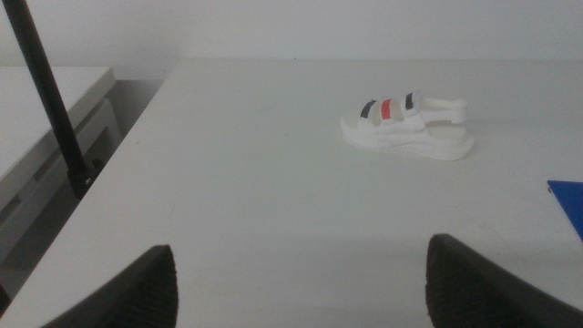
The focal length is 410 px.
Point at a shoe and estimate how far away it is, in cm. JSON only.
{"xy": [407, 128], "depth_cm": 41.4}
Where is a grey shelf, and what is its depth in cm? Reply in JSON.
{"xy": [46, 137], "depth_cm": 44.0}
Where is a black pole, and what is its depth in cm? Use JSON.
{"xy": [50, 100], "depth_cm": 41.4}
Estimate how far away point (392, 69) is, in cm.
59.8
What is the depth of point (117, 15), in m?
0.606
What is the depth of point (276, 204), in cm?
35.8
